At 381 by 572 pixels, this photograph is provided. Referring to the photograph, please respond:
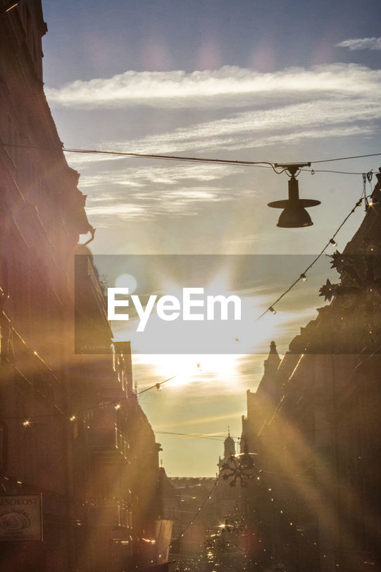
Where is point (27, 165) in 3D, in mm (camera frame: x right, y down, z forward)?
(-4902, -3613, 35084)

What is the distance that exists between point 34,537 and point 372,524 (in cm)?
2771

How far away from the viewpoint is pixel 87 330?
184 ft

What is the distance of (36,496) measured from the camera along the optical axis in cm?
2224

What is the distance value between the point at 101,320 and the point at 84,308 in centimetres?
485

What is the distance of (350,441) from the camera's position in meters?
55.5

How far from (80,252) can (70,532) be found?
1520cm

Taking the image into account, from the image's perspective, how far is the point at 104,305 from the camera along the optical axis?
6446 centimetres

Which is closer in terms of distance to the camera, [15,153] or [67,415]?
[15,153]

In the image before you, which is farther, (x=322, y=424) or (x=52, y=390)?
(x=322, y=424)

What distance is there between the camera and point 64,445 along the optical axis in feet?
144

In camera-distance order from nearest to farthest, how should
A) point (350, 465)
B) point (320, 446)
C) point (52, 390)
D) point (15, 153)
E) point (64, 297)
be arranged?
point (15, 153)
point (52, 390)
point (64, 297)
point (350, 465)
point (320, 446)

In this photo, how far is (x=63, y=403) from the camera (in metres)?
43.7

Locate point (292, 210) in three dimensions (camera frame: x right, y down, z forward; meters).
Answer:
(1.49, -1.10, 17.10)

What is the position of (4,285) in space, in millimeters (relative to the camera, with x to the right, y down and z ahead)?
(-4547, -18, 28550)

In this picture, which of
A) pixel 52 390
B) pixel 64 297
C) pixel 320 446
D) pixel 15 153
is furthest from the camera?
pixel 320 446

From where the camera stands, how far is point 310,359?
7494 cm

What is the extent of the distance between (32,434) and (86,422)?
20.3 metres

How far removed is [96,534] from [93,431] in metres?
5.92

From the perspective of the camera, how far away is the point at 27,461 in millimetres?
32150

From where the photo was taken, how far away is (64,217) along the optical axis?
46.3m

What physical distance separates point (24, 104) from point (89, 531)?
26667 mm
